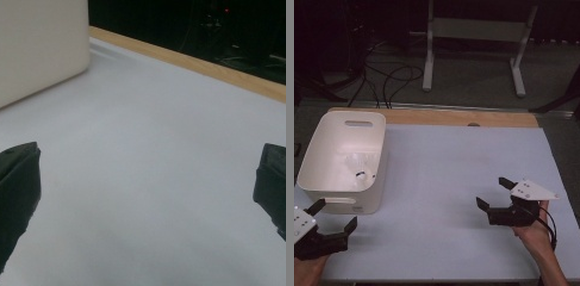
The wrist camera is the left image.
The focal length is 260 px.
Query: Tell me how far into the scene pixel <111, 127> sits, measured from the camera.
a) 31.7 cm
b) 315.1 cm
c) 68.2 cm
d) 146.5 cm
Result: a
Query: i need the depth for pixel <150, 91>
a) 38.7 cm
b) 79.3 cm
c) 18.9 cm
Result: a
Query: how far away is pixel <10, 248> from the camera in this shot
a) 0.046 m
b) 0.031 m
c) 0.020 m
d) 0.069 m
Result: d
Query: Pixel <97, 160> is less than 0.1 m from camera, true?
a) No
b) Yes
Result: a
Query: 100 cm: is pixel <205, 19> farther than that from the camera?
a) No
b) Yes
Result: b
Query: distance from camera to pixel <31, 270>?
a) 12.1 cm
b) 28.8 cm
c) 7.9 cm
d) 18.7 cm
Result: d
